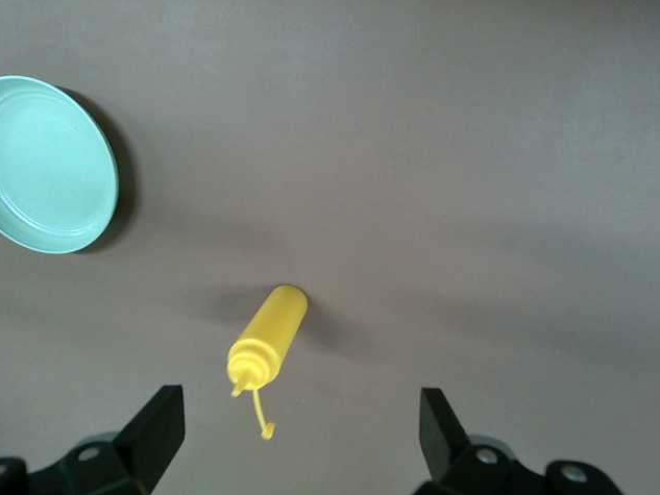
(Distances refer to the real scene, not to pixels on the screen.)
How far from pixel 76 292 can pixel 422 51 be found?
1.679 feet

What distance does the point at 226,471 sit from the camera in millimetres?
583

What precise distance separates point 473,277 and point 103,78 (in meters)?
0.463

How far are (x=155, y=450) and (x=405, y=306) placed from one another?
1.210 ft

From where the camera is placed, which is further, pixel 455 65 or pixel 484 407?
pixel 484 407

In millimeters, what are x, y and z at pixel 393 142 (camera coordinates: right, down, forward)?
(66, -109, 418)

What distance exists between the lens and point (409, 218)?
1.436 ft

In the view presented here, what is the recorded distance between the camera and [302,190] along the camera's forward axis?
44.5cm

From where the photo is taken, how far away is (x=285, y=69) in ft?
1.352

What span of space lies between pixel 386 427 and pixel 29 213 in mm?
523

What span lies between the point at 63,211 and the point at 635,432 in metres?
0.737

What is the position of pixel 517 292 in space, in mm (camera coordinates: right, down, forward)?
(208, 50, 443)

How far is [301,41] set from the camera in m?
0.402

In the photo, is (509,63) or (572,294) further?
(572,294)

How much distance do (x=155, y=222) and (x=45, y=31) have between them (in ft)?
0.759

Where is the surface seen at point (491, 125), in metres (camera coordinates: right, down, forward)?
(0.161, -0.122, 0.400)

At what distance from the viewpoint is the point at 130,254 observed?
1.645ft

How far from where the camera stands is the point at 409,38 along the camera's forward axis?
38.8 cm

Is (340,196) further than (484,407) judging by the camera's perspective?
No

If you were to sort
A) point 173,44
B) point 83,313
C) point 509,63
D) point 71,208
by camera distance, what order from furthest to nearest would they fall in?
point 83,313 → point 71,208 → point 173,44 → point 509,63

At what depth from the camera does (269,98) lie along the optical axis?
42.3cm

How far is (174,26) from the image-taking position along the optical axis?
0.415 metres

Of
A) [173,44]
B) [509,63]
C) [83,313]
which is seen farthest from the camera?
[83,313]
